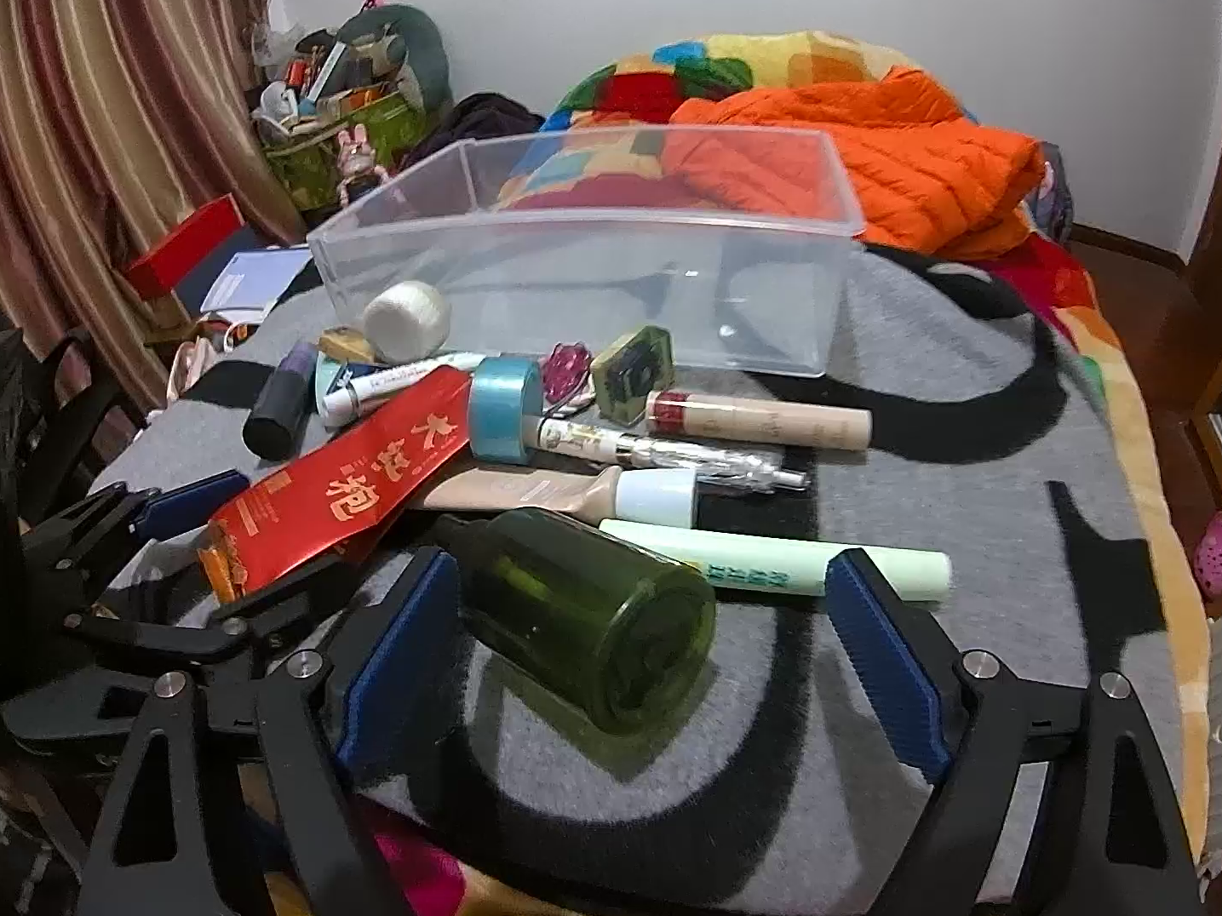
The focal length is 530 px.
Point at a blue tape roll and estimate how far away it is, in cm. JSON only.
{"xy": [505, 408], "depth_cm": 17.3}
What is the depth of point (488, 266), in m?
0.217
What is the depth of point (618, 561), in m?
0.106
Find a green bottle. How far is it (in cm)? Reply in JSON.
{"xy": [590, 621], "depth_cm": 9.5}
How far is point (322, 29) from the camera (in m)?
1.345
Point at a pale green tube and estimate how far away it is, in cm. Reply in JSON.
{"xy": [786, 569], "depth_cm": 14.2}
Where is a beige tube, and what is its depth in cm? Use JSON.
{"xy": [760, 420], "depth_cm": 18.7}
